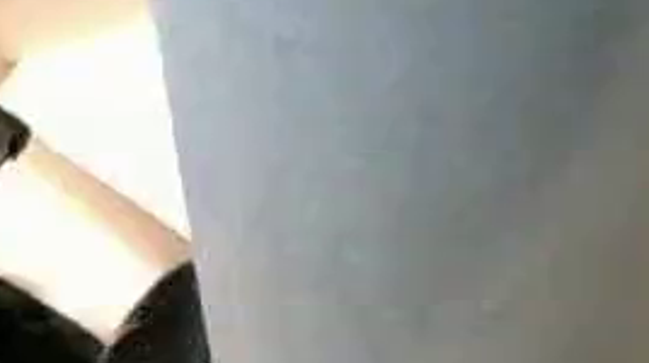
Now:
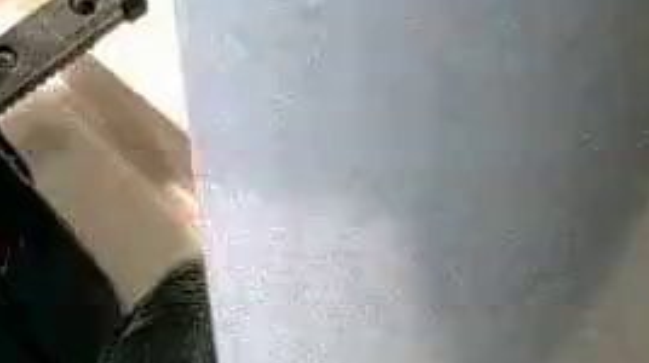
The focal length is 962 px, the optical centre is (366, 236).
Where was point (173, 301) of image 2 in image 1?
on the gripper
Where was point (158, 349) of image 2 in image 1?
on the gripper
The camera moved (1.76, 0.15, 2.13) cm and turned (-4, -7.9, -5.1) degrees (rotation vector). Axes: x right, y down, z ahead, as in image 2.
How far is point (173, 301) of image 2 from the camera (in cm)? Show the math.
In image 1: it moves with the camera, so can't triangulate
Depth ≈ 9.0 cm
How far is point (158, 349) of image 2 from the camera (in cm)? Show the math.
In image 1: it moves with the camera, so can't triangulate
Depth ≈ 8.4 cm
